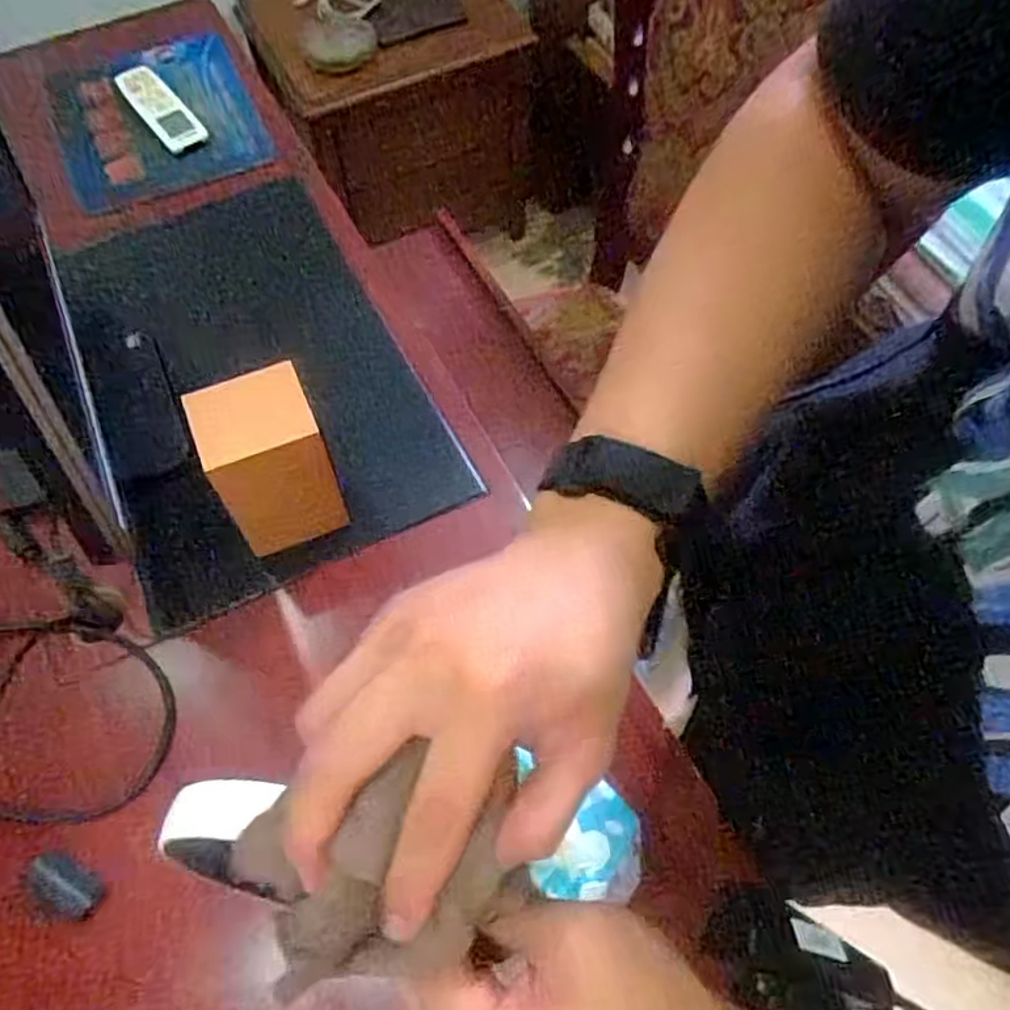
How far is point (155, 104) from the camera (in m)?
0.961
